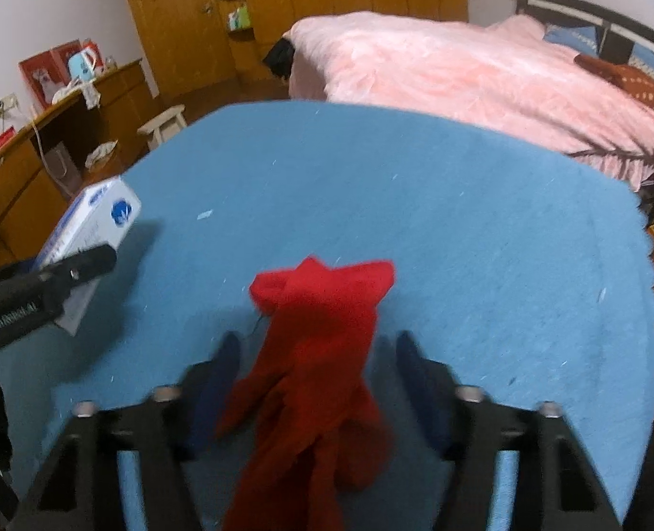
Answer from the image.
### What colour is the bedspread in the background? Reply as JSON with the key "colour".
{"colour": "pink"}

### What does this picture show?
A gripper is poised over a red cloth on a blue surface, with a bed and wooden furniture in the room behind.

### I'm trying to figure out if the spot at (x=460, y=218) or pixel (x=499, y=308) is closer to the camera. Which? Format: JSON
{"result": "pixel (x=499, y=308)"}

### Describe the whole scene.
A crumpled red cloth lies on a large blue surface, between the dark jaws of a gripper, and a second dark gripper arm reaches in from the left near a white and blue box. Behind the surface there is a bed with pink bedding on the right. A wooden desk with picture frames on it stands on the left, near a small stool.

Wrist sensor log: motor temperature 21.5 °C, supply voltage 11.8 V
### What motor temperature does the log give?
21.5 °C

